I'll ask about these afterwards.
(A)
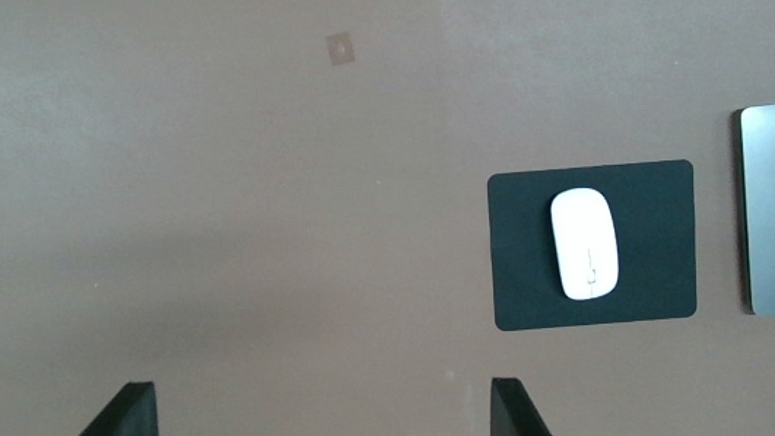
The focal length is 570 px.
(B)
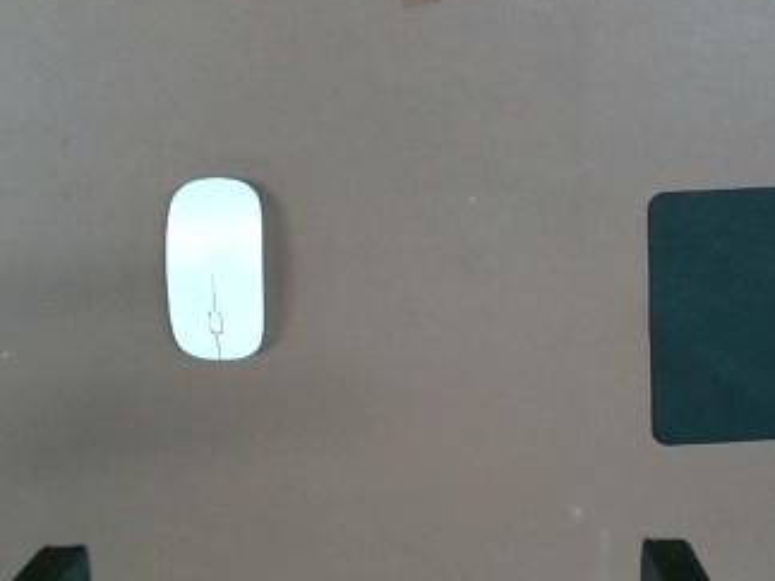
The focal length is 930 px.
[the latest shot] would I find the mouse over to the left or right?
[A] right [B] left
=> [B]
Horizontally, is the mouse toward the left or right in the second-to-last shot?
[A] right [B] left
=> [A]
